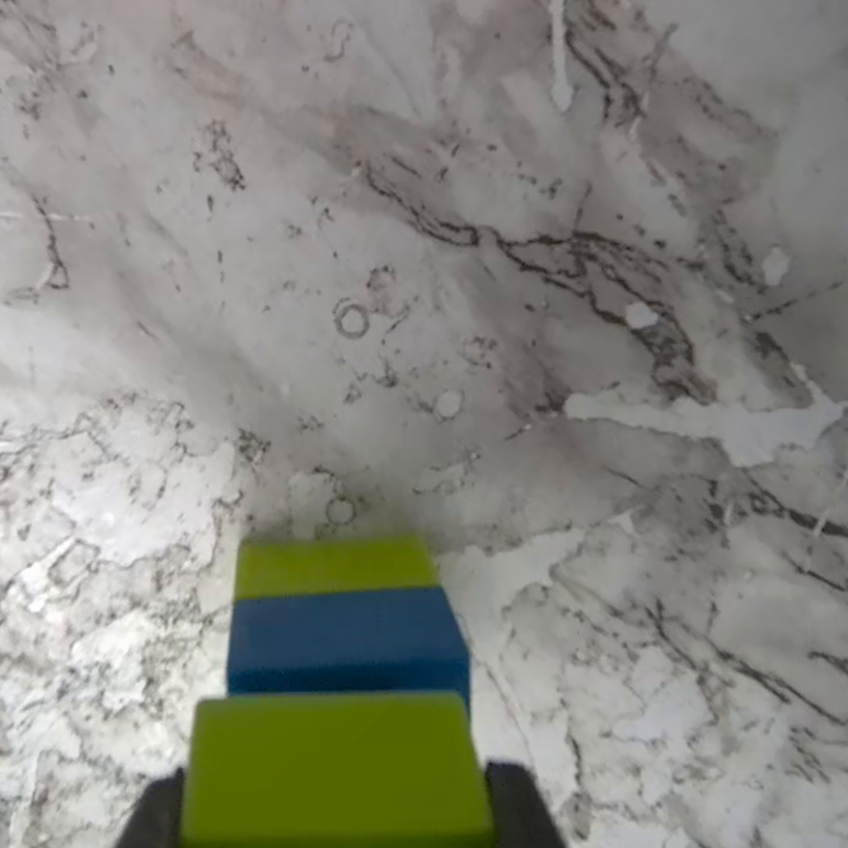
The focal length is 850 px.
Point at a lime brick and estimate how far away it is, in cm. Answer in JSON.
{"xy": [337, 819], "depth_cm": 8.2}
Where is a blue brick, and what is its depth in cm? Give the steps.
Pixel: (312, 643)
Edge pixels: (230, 635), (466, 647)
Apparent size = √((466 - 230)² + (647 - 635)²) = 236 px
Physical size ≈ 3.2 cm
Depth = focal length × physical size / apparent size = 850 × 3.2 / 236 = 11.5 cm
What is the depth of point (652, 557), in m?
0.153
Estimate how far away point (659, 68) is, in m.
0.140
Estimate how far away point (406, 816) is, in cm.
8.1
